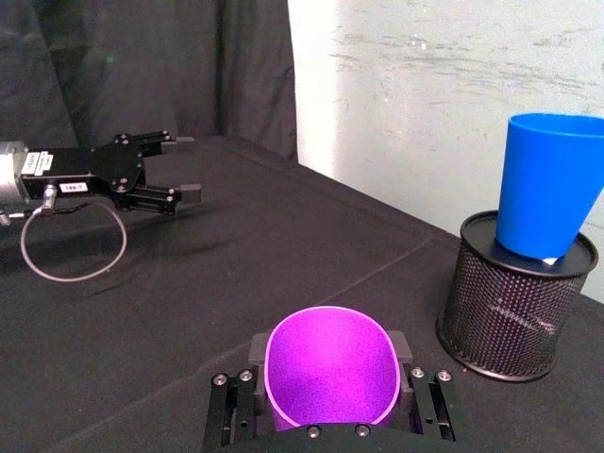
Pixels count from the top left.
3D distance between pixel 102,66 and pixel 150,81 - 0.087 m.
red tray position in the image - No red tray in view.
the purple cup z-depth - 0.169 m.
